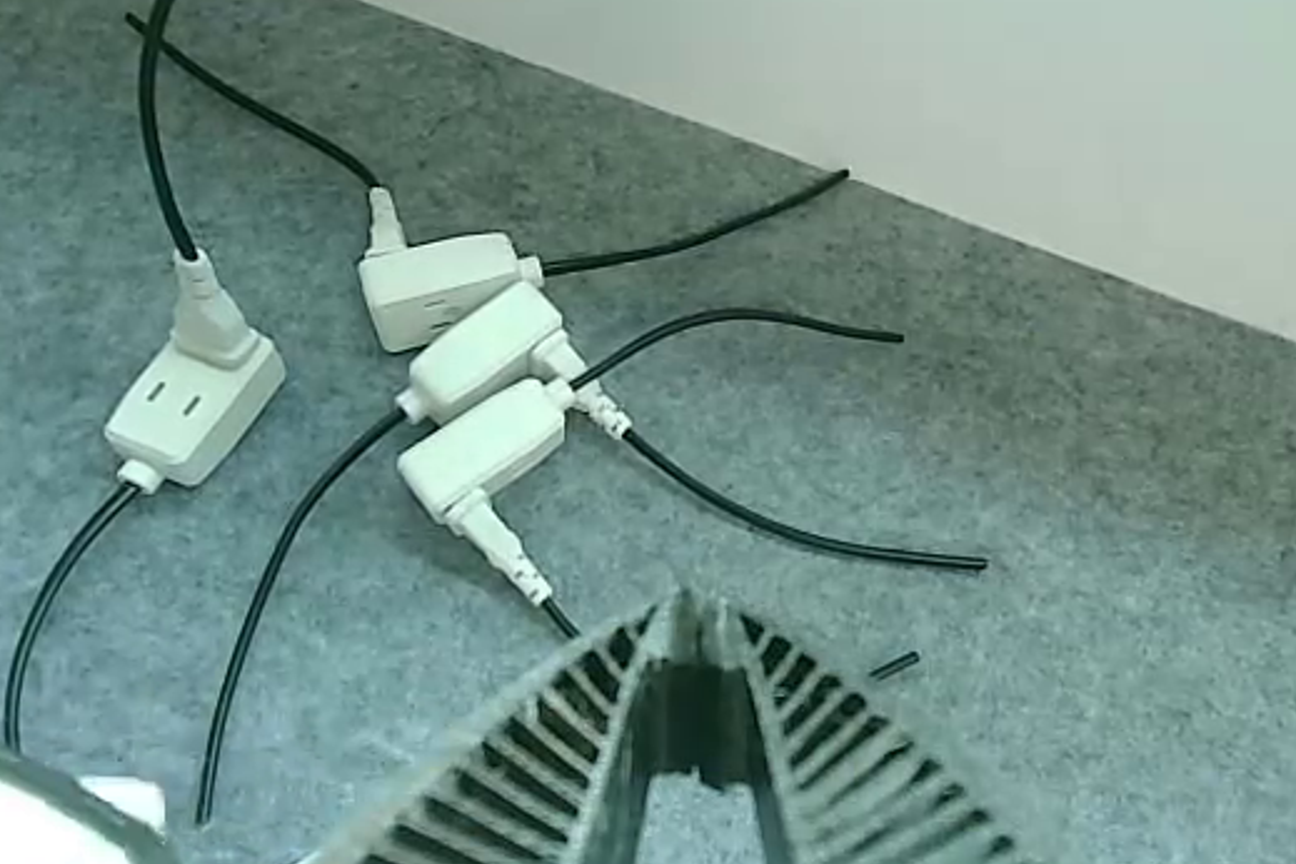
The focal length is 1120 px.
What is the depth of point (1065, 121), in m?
0.386
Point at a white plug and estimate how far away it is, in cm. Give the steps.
Position in the image: (211, 378)
Opposite edges: (159, 485), (235, 306)
Size in the image = √((235 - 159)² + (485 - 306)²) = 194 px
True size ≈ 5.8 cm
Depth = focal length × true size / size in the image = 1120 × 5.8 / 194 = 33.5 cm
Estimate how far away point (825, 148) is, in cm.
43.3
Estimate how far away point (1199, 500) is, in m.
0.395
